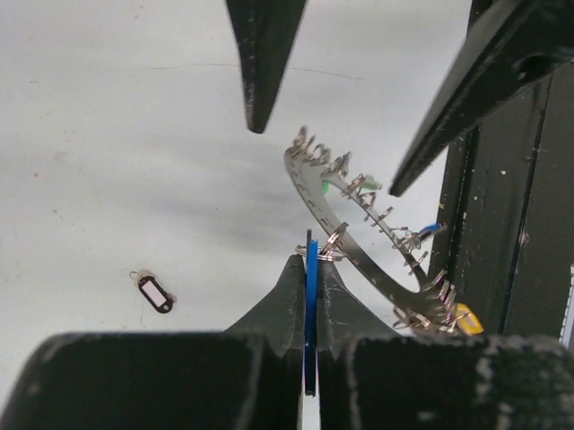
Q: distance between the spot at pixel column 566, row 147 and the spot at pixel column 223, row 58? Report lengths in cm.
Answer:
36.6
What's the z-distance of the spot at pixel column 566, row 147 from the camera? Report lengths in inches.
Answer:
14.3
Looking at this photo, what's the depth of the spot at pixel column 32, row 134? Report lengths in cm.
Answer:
46.4
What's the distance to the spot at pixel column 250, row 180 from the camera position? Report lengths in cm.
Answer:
42.5
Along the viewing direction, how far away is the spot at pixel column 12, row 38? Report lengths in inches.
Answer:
18.1
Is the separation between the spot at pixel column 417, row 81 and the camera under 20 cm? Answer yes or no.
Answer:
No.
